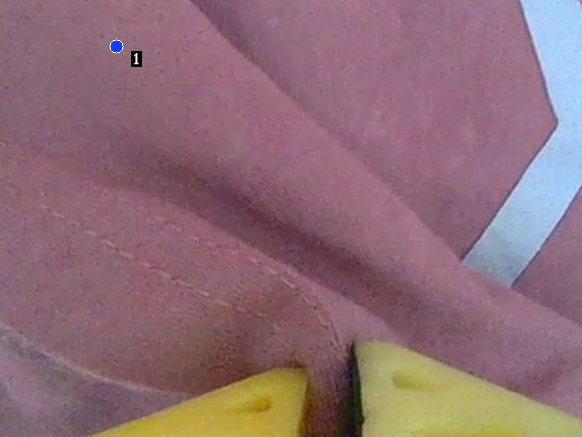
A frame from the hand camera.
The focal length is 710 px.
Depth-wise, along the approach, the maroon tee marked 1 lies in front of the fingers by 3.4 cm.
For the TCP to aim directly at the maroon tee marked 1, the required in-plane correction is 3.4 cm left and 3.4 cm up.
